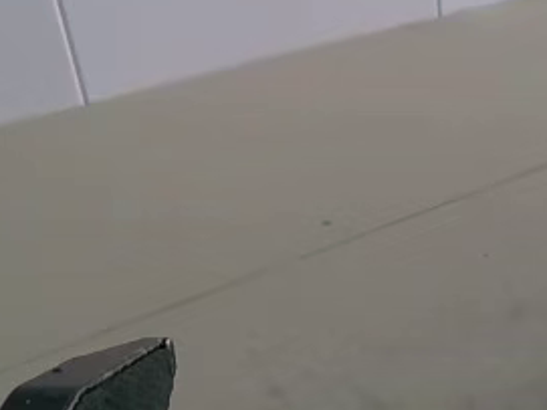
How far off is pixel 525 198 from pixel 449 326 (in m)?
0.13

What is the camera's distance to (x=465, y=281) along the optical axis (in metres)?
0.35

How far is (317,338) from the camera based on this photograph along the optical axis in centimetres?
32.1

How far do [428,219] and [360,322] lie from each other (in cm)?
10.0

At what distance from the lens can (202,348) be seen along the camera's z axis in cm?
32.6

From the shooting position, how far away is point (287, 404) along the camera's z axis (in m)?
0.28

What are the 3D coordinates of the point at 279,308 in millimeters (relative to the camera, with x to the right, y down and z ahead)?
(3, 46, 348)

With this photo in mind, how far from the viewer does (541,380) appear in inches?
10.84

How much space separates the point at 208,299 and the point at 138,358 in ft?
0.88

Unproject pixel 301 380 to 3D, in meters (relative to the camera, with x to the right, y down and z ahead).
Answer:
(0.011, 0.067, 0.295)

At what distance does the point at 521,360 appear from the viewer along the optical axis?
11.35 inches

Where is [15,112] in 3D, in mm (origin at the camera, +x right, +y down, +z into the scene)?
(-202, -71, 664)

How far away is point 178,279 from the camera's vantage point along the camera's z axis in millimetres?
384

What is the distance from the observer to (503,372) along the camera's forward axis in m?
0.28

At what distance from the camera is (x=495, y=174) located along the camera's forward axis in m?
0.45
